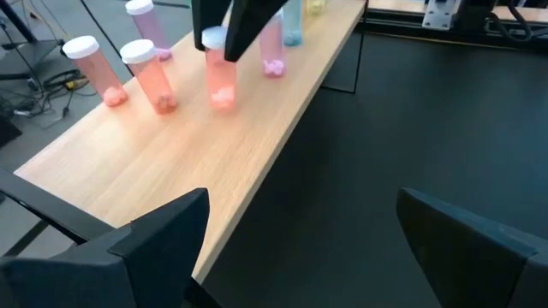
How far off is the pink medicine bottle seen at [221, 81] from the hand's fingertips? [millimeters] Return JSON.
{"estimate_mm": 144}

